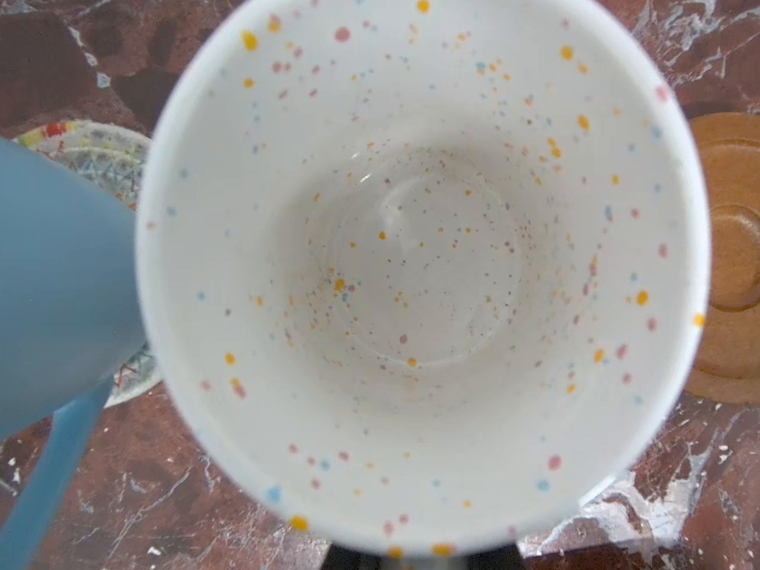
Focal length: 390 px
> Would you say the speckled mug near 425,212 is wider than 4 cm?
yes
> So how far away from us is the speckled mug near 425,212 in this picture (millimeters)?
The depth is 138 mm.
